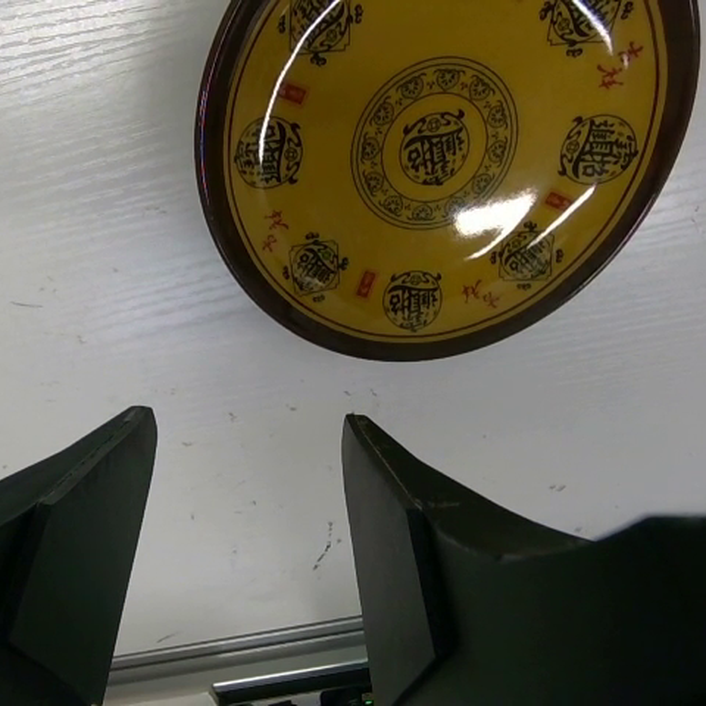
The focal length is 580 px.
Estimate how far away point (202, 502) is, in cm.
28.6
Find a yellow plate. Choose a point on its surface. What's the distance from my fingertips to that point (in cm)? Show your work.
Where the fingertips would meet: at (244, 423), depth ≈ 14.9 cm
Yellow plate: at (425, 168), depth ≈ 18.9 cm
Ahead = object depth - fingertip depth = 18.9 - 14.9 = 4.0 cm
Right of the fingertips ≈ 5.8 cm
Down from the fingertips ≈ -7.9 cm
Total distance = √(ahead² + right² + down²) = √(4.0² + 5.8² + (-7.9)²) = 10.6 cm
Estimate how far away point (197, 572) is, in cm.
31.7
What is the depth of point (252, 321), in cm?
23.0
